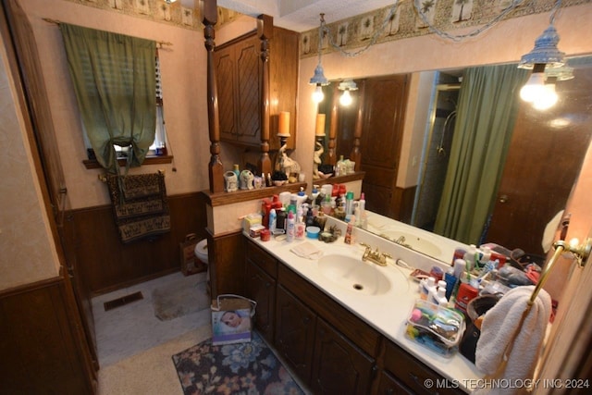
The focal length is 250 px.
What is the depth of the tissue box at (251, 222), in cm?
184.1
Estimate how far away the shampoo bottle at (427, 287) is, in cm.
118.8
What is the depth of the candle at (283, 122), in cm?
190.1
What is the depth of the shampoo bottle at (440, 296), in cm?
107.6
